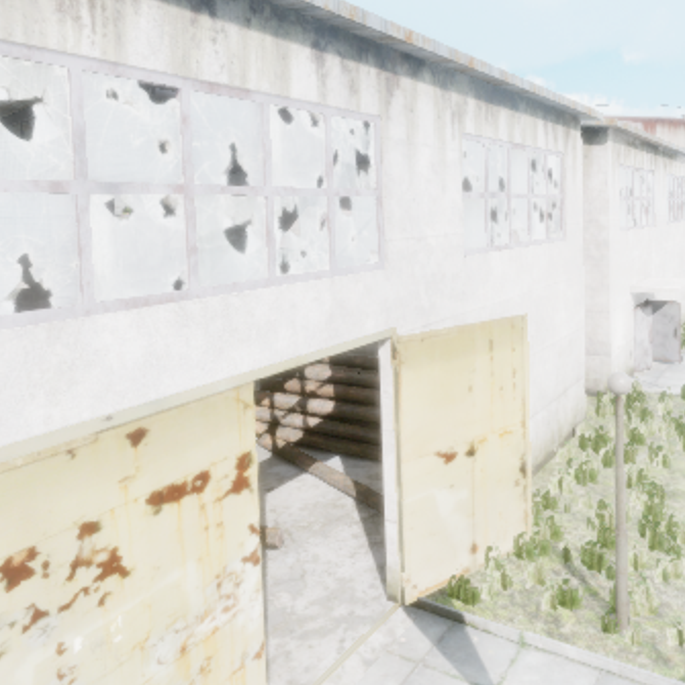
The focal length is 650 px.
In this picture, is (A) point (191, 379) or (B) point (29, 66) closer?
(A) point (191, 379)

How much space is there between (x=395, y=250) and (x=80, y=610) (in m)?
5.57

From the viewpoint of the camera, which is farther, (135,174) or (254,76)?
(135,174)

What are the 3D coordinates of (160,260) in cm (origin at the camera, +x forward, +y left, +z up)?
(2572, 697, 331)

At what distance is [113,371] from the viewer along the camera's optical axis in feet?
18.8

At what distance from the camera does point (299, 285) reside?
752cm

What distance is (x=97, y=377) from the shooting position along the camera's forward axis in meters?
5.61

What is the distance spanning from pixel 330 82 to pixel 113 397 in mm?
4410

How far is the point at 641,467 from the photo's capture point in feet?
46.0

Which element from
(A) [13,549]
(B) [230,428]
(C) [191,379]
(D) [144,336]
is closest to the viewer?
(A) [13,549]

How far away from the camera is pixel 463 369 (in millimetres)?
9904

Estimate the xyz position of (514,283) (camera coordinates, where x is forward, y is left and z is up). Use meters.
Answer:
(12.73, -3.43, 1.22)

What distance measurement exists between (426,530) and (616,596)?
268 cm

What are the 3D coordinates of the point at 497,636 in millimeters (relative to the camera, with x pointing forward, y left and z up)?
(9226, -2110, -3843)

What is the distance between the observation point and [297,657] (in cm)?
900

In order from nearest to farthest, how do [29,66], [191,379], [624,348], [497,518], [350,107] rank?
1. [191,379]
2. [350,107]
3. [497,518]
4. [29,66]
5. [624,348]

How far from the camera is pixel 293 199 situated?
70.8ft

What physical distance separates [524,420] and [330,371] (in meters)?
6.44

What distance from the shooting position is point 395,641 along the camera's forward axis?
30.6 feet

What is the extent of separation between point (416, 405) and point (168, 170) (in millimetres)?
18679

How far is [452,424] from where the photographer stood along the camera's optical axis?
32.6 feet

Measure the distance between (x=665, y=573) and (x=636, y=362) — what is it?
13.0 metres

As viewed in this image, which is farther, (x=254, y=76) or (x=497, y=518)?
(x=497, y=518)
